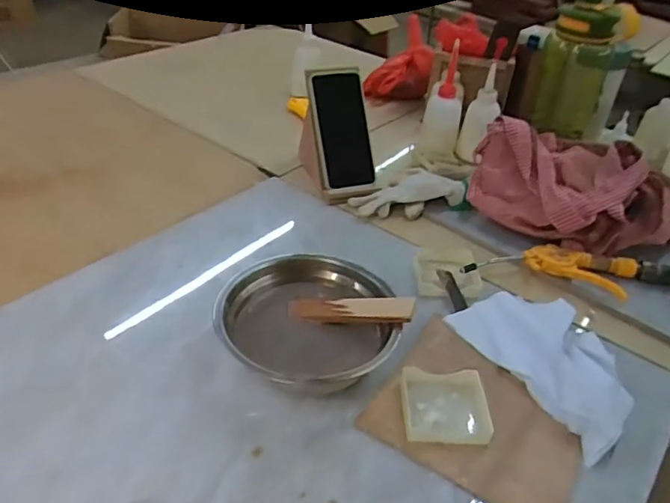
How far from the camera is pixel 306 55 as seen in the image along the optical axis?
1094 millimetres

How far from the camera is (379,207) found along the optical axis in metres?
0.776

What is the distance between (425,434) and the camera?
49.2 centimetres

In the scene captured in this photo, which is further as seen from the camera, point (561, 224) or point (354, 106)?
point (354, 106)

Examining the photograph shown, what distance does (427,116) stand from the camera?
3.061ft

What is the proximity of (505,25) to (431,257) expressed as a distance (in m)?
0.443

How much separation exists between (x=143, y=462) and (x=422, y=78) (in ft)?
2.924

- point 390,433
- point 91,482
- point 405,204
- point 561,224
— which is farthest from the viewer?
point 405,204

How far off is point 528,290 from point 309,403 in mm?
338

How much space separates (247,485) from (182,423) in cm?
8.8

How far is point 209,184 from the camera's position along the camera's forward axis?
32.32 inches

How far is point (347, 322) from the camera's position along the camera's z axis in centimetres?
53.6

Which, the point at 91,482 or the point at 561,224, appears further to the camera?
the point at 561,224

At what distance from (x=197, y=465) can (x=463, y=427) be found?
9.22 inches

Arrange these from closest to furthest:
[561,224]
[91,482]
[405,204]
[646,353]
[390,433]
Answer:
[91,482] → [390,433] → [646,353] → [561,224] → [405,204]

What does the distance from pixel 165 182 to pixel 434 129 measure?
1.455ft

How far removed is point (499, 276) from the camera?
71.9 centimetres

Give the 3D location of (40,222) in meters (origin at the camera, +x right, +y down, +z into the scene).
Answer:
(-0.384, -0.038, 0.720)

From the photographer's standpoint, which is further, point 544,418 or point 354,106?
point 354,106

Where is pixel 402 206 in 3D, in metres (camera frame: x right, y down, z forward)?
(0.097, -0.065, 0.793)

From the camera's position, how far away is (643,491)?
0.466 metres

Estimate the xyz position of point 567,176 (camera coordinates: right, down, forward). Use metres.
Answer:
(0.312, -0.101, 0.739)

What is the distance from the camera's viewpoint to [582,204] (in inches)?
27.54
